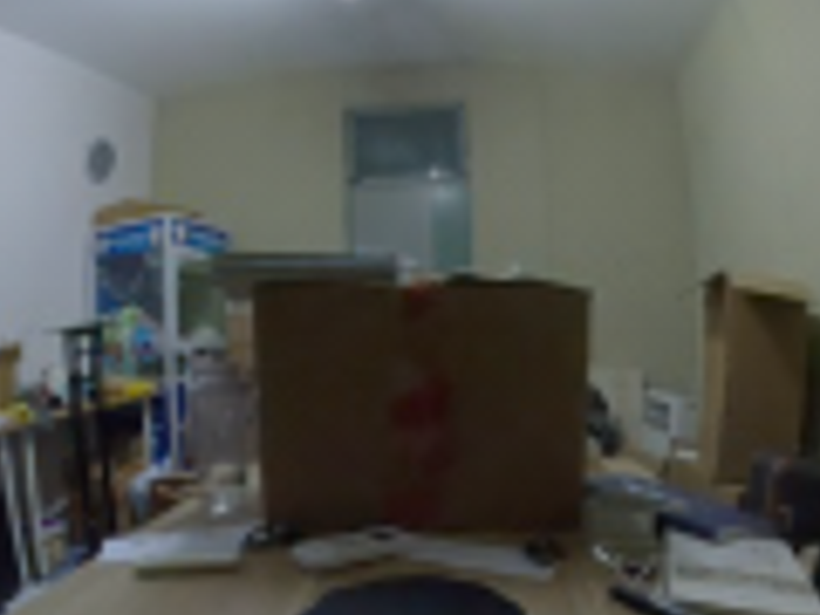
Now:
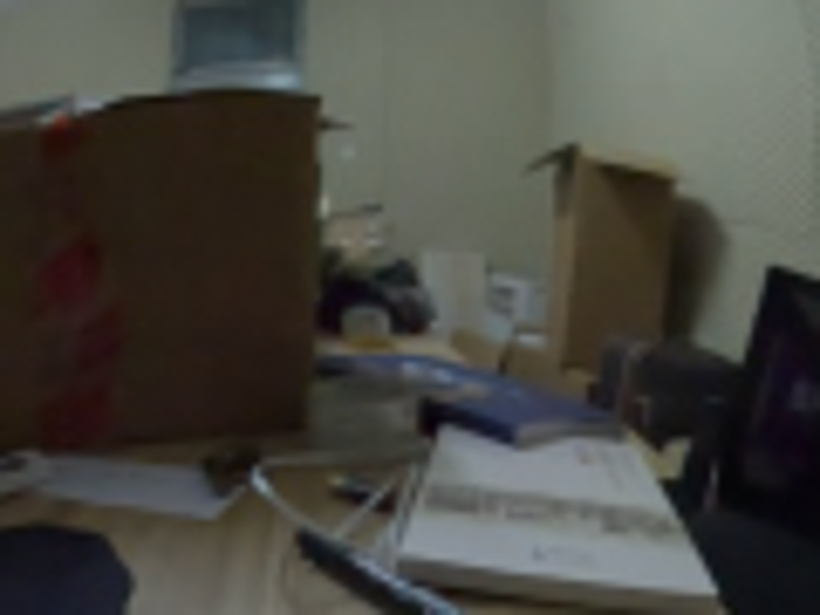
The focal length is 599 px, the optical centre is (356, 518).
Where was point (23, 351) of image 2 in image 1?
[380, 455]
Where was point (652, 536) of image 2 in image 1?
[797, 592]
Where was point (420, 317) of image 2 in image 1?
[614, 441]
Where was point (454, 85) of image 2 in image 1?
[606, 202]
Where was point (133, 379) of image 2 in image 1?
[461, 484]
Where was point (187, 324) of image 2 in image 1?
[504, 449]
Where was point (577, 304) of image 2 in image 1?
[728, 421]
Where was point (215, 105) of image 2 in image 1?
[526, 294]
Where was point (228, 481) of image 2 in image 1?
[547, 558]
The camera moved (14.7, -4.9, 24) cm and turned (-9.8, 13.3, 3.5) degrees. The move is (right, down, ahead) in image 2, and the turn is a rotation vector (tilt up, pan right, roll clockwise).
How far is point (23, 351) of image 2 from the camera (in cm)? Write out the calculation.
In image 1: (380, 455)
Lens distortion: too large to triangulate
Depth ≈ 45.5 cm
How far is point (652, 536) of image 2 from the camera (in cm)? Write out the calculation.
In image 1: (797, 592)
Lens distortion: too large to triangulate
Depth ≈ 33.0 cm
